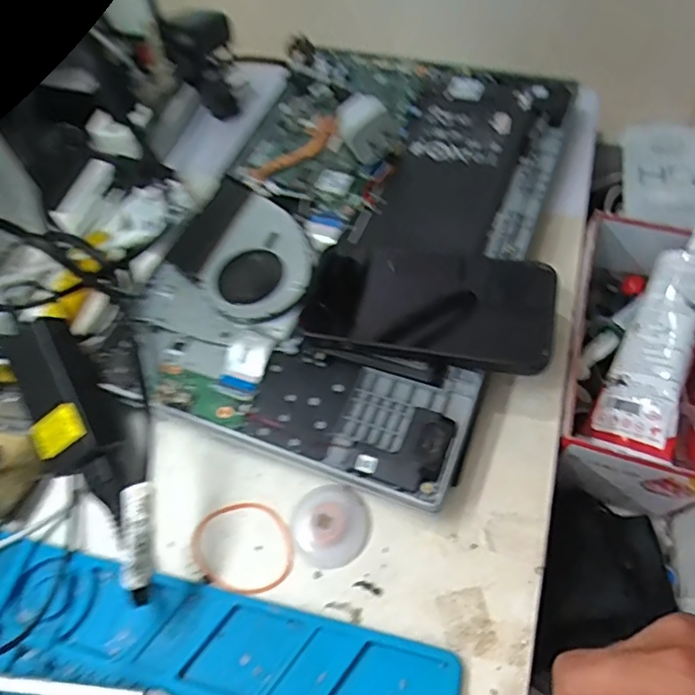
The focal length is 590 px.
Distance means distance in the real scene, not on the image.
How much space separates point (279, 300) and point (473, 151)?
18.7cm

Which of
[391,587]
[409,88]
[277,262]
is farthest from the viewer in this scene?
[409,88]

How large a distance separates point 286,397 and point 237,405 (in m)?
0.029

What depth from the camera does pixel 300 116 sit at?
1.625 feet

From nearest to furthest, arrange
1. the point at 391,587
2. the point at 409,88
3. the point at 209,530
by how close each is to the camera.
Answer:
the point at 391,587
the point at 209,530
the point at 409,88

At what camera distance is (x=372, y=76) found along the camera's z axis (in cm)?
51.6

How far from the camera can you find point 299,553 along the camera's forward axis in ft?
1.055

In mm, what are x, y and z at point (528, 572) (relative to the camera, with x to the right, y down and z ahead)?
(93, 116, 303)

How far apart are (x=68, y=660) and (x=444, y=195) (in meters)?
0.362

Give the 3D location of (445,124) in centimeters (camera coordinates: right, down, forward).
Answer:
(7.7, -17.5, 46.3)

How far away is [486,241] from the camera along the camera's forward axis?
0.393 meters

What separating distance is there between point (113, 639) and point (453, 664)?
17.6 centimetres

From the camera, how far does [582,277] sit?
0.390 m

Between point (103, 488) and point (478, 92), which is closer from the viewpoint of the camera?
point (103, 488)

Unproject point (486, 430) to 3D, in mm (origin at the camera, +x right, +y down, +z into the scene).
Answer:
(82, 49, 347)

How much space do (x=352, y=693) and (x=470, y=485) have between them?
12.1cm

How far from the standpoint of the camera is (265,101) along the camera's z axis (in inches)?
20.98

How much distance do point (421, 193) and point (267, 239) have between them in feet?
0.374

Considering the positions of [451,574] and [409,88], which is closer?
[451,574]

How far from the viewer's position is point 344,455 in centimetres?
32.4

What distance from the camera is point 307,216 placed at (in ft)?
1.407

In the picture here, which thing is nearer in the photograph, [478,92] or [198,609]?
[198,609]

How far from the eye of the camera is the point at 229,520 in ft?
1.115
